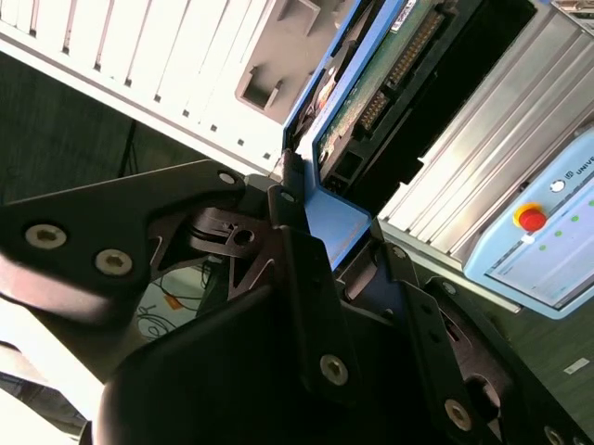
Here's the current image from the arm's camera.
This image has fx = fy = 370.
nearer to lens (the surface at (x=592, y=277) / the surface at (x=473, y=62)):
The surface at (x=473, y=62).
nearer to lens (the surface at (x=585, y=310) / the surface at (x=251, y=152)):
The surface at (x=251, y=152).
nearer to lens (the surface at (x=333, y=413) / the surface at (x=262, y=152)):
The surface at (x=333, y=413).
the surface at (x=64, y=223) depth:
73 mm.
